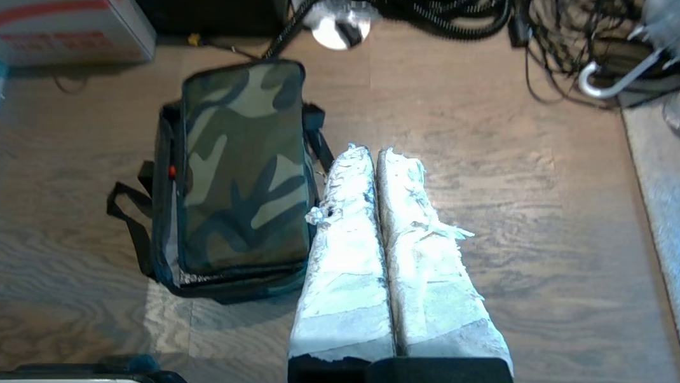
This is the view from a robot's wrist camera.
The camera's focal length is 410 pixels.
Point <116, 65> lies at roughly 77 cm from the camera.
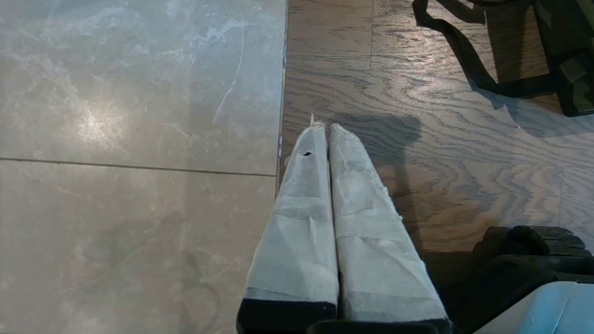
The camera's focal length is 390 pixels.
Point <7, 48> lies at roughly 56 cm from the camera.
